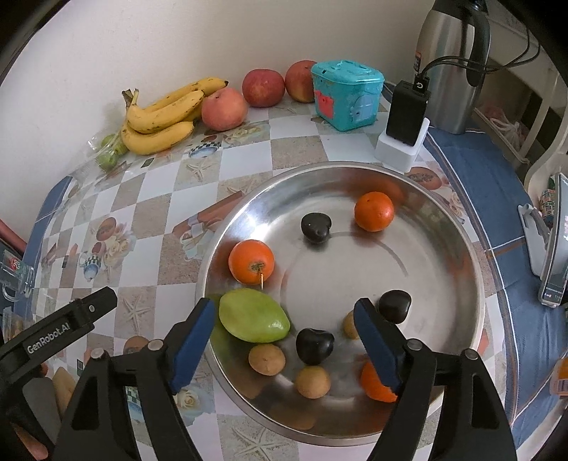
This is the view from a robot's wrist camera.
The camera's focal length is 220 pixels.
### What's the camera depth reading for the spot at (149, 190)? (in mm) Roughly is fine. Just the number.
260

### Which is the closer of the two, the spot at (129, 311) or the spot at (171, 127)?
spot at (129, 311)

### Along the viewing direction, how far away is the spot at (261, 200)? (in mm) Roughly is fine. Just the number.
189

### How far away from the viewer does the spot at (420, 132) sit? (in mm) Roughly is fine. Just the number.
208

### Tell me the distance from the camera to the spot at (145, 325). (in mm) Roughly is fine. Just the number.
179

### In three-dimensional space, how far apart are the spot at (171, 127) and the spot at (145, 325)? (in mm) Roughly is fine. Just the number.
292

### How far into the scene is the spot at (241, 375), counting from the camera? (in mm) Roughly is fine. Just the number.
133

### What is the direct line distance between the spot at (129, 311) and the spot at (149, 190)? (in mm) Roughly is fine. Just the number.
168

